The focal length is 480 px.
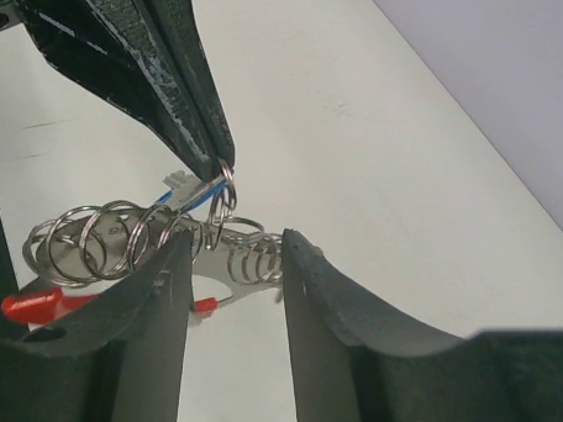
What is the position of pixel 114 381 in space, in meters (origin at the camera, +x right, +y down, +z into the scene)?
(-0.021, 0.021, 0.060)

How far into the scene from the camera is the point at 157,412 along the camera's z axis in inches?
3.59

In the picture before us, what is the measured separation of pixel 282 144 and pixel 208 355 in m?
0.29

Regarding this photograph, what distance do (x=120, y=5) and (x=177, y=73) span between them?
2.3cm

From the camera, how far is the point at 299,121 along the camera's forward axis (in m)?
0.66

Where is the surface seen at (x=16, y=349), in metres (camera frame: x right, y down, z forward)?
(-0.023, 0.012, 0.040)

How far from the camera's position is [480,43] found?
2.436ft

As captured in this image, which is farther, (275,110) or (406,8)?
(406,8)

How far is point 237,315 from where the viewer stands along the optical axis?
1.605ft

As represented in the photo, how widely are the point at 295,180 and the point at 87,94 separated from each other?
27.9 centimetres

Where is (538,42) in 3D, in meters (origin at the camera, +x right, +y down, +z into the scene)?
(0.352, -0.232, 0.675)

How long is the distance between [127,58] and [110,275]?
0.232 ft

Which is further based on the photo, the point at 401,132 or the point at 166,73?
the point at 401,132

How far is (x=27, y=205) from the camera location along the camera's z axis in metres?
0.47

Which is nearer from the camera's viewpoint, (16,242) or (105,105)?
(16,242)

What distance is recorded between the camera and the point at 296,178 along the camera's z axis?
60.9cm

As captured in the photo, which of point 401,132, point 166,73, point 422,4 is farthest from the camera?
point 422,4

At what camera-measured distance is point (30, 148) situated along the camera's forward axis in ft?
1.65

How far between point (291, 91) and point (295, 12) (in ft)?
0.63

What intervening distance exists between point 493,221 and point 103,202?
515 millimetres

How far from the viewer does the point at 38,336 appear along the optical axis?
70 millimetres

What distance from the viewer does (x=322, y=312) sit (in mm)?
87

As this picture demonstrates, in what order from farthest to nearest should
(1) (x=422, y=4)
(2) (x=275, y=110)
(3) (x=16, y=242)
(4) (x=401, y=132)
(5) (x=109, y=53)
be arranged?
(1) (x=422, y=4) > (4) (x=401, y=132) > (2) (x=275, y=110) > (3) (x=16, y=242) > (5) (x=109, y=53)
